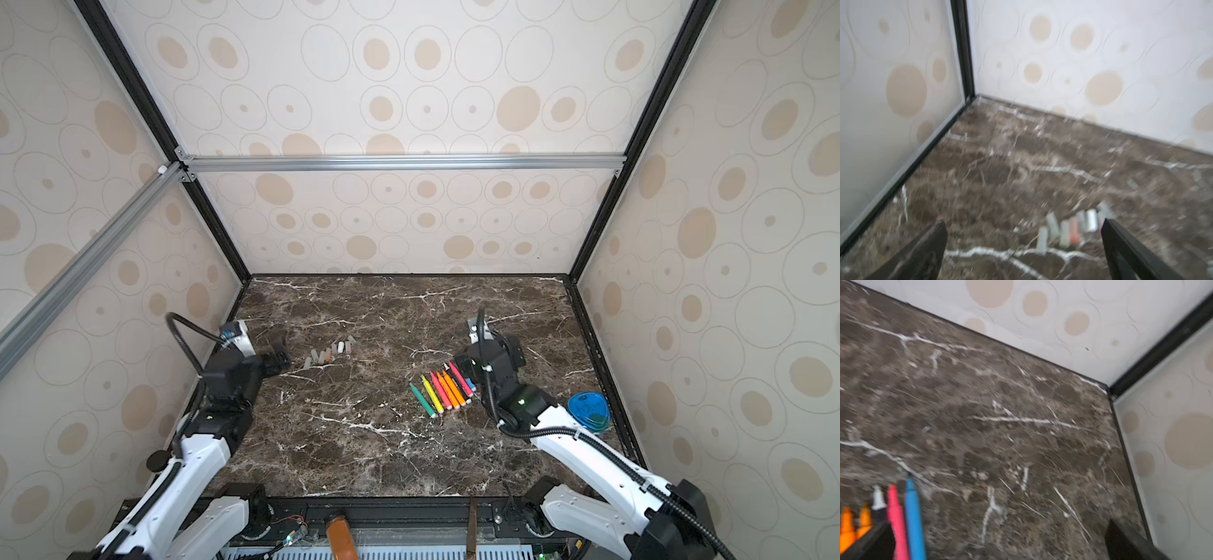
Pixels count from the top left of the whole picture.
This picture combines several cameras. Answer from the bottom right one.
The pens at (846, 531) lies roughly 22.2cm from the fingertips.
